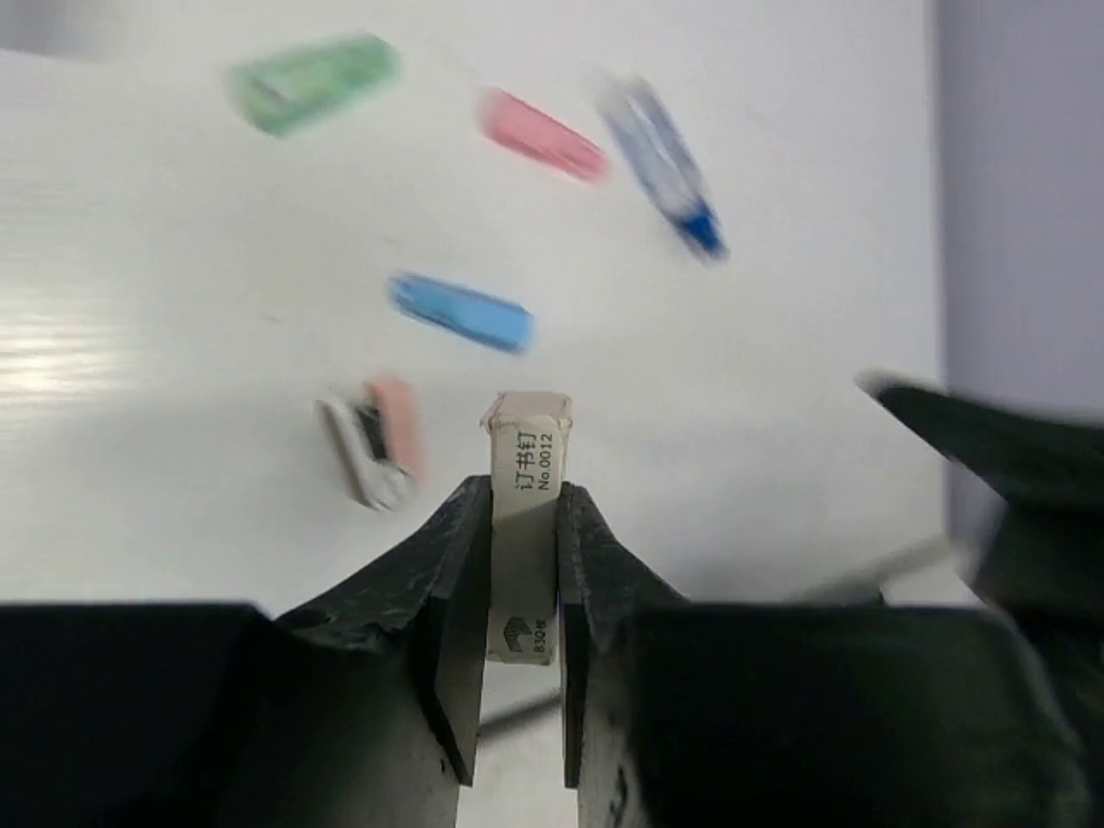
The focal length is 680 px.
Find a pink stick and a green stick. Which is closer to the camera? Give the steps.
Pink stick: pixel (540, 135), depth ≈ 40.8 cm
Green stick: pixel (314, 81), depth ≈ 33.2 cm
Depths: 33.2 < 40.8
Closer: green stick
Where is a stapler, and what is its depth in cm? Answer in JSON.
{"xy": [375, 447], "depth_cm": 34.0}
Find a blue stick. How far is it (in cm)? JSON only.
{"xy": [459, 313], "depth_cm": 37.7}
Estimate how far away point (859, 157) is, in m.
0.617
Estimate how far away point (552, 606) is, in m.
0.141
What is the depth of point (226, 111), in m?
0.319
